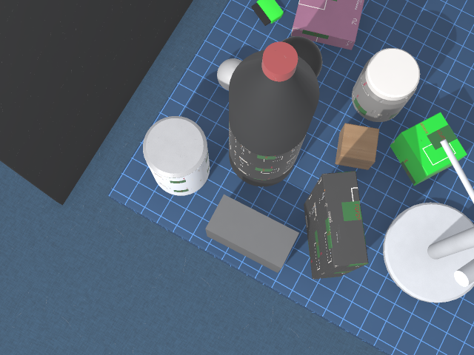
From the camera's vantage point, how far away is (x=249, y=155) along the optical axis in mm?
707

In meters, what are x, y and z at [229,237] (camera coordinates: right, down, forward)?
(-0.008, 0.071, 0.759)

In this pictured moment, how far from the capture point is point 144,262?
1.663m

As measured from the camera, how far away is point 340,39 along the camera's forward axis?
0.862 metres

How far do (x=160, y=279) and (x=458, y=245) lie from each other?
3.487 feet

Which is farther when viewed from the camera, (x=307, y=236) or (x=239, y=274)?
(x=239, y=274)

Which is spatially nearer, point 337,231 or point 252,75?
point 252,75

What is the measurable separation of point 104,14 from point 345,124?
2.348 feet

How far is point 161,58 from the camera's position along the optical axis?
1.792 meters

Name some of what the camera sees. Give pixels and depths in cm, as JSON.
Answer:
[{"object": "jar", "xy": [386, 84], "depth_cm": 77.2}, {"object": "cube", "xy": [357, 146], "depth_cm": 80.7}]

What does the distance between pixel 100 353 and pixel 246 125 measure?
45.82 inches

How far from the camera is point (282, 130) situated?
609 mm

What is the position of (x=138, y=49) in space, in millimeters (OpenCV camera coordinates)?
(-249, -322, 1624)

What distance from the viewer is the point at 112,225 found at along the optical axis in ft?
5.522

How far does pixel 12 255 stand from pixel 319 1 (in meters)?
1.141

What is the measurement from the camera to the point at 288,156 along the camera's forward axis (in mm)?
714

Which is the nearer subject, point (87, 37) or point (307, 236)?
point (307, 236)

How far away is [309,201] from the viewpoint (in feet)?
2.559
